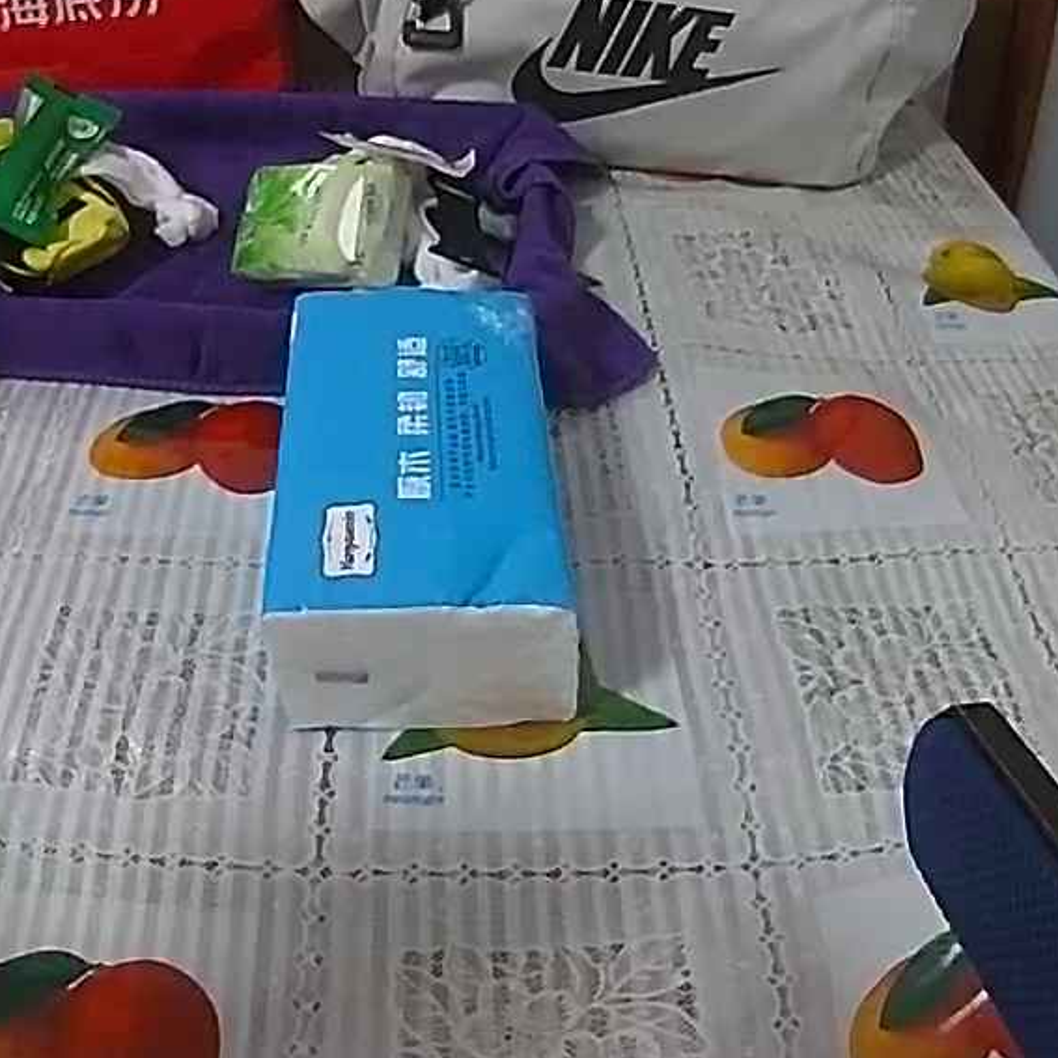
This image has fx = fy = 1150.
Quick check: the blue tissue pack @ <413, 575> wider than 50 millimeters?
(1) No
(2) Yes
(2) Yes
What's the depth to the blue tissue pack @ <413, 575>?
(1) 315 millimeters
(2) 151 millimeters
(1) 315 millimeters
